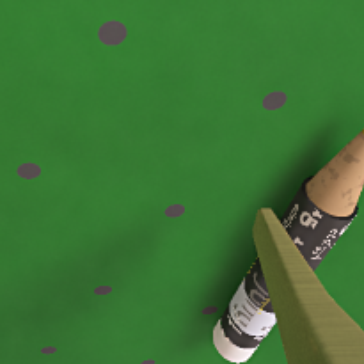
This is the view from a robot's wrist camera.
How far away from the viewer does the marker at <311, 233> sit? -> Approximately 6.1 in.
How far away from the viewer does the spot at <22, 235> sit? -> Approximately 6.1 in.
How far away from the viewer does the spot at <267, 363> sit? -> Approximately 10.6 in.
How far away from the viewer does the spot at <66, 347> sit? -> Approximately 8.6 in.
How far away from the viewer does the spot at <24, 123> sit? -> Approximately 4.7 in.
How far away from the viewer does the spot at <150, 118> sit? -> Approximately 5.0 in.
